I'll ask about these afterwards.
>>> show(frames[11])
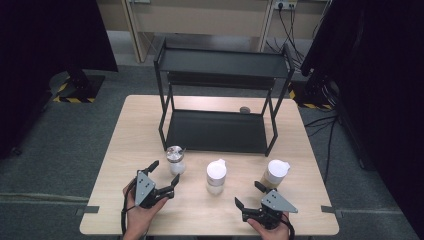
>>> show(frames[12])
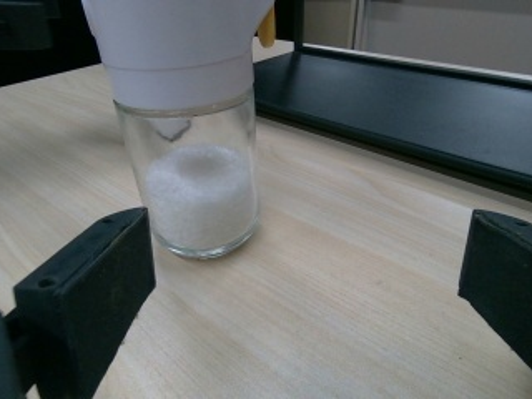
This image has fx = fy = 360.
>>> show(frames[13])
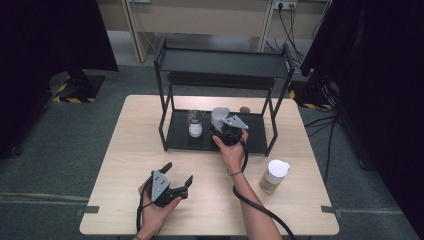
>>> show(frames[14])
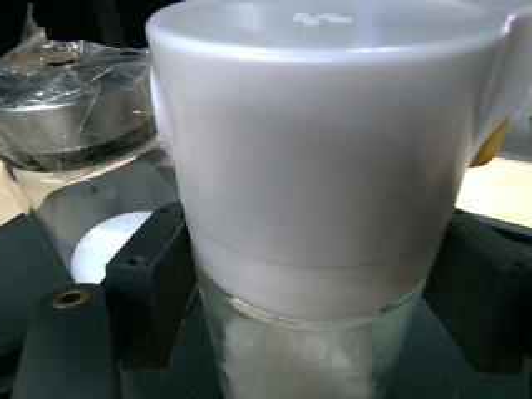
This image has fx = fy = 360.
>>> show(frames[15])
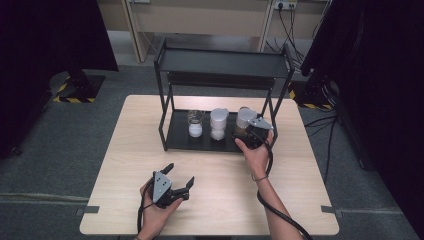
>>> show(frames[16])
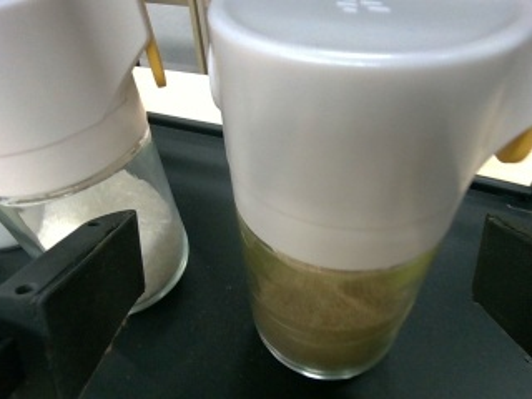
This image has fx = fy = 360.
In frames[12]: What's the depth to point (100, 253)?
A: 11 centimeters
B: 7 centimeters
B
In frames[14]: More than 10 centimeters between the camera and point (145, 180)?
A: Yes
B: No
A
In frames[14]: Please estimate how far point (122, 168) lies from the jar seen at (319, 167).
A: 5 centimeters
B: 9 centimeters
B
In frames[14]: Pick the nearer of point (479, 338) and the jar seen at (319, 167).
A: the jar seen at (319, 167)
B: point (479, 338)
A
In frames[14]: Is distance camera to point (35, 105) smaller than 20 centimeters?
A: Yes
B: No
A
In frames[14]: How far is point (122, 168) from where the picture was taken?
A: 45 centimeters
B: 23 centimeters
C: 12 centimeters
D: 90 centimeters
C
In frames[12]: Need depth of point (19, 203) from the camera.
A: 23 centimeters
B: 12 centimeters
A
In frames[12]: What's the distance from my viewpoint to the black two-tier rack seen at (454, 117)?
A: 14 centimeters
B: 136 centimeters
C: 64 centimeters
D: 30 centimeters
D
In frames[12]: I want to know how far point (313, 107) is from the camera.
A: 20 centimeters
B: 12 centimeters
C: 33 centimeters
C
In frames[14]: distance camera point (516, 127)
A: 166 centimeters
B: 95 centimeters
A
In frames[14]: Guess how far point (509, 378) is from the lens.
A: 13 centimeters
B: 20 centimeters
A
